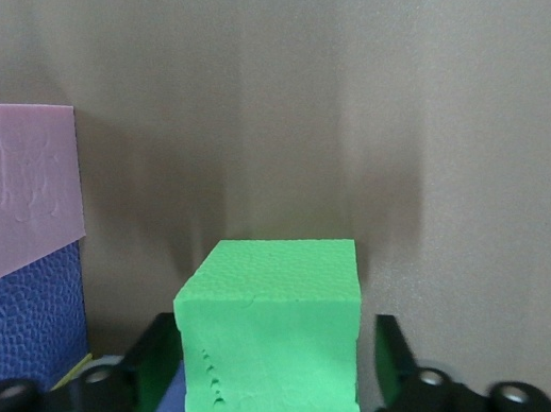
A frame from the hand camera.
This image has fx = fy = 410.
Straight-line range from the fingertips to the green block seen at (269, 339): 0.044 meters.
